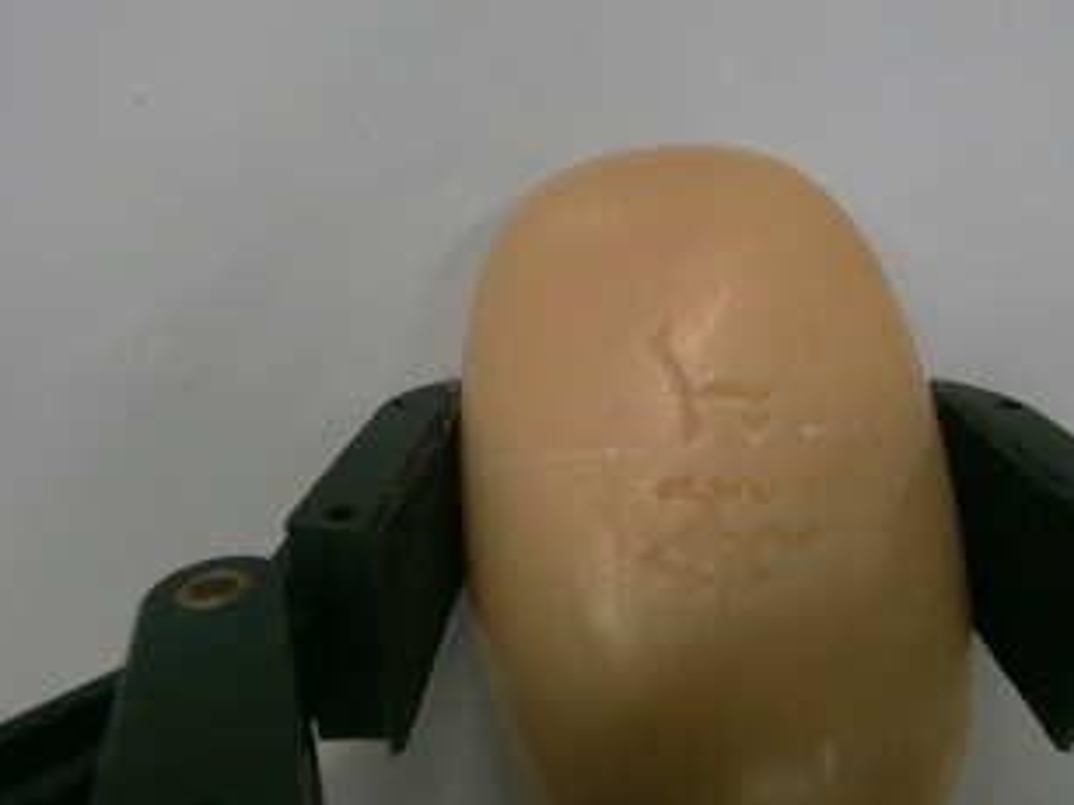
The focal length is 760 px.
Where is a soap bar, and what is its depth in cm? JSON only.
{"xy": [715, 568], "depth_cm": 7.1}
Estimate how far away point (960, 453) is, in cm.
8.4
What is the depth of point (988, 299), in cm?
11.3
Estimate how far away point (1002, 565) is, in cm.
7.7
